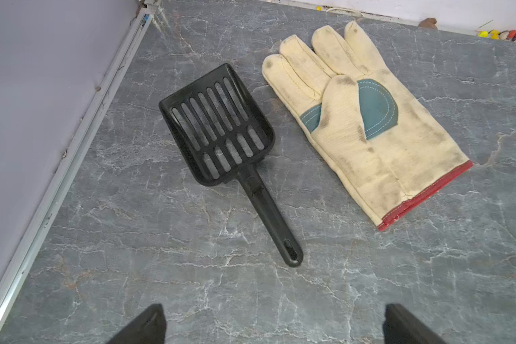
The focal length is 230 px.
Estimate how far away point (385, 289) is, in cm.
23.1
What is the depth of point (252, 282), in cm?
24.0
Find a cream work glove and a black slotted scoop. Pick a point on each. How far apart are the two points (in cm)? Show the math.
Cream work glove: at (364, 122), depth ≈ 26.9 cm
Black slotted scoop: at (222, 129), depth ≈ 28.4 cm
Offset in the image plane ≈ 17.3 cm
Depth offset = 28.4 − 26.9 = 1.5 cm
Total distance = √(offset in the image plane² + depth offset²) = √(17.3² + 1.5²) = 17.4 cm
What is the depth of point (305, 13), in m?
0.328
